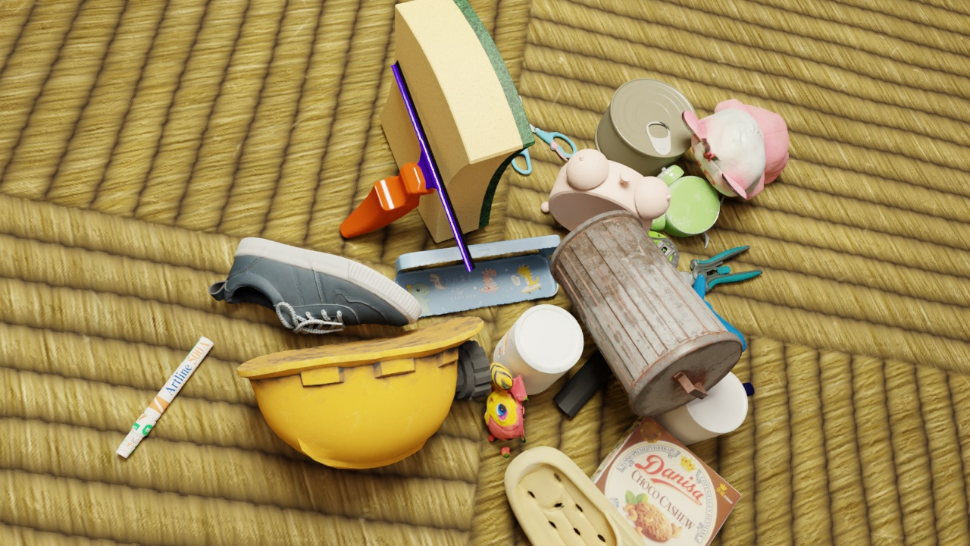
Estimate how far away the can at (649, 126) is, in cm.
98.1
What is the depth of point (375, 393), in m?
0.660
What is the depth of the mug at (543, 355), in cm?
81.1
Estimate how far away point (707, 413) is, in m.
0.795
